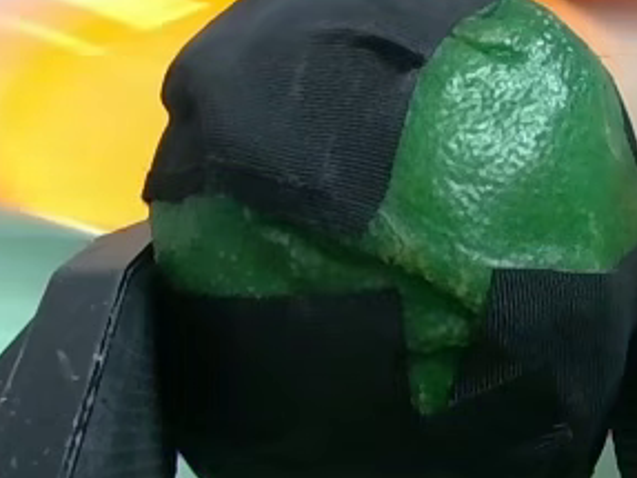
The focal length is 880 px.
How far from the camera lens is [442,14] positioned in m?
0.08

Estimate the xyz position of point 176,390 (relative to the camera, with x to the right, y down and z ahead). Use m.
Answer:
(-0.013, 0.014, 0.083)

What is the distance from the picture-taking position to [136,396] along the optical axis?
7.5 centimetres

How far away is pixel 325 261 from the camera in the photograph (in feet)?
0.23

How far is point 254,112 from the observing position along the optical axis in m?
0.07

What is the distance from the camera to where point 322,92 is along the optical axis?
0.234ft

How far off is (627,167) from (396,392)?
0.03m

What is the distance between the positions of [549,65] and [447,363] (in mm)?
27

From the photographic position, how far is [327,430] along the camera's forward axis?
0.07 meters

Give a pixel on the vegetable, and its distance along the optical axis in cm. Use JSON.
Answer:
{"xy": [398, 254], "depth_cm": 6.7}

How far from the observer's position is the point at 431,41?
0.07m

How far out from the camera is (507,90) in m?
0.07

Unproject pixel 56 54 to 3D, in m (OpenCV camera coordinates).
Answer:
(-0.094, -0.066, 0.308)
